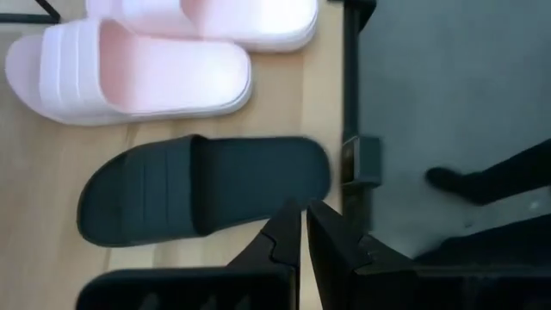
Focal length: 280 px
Q1. If the pink slide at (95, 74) slid a bit rightward in the camera's view, would the room between it and the gripper become smaller or larger?
A1. smaller

Q2. With the camera's rightward direction counted as positive, is the sideways correction the gripper needs to line up with the pink slide negative or positive?
A2. negative

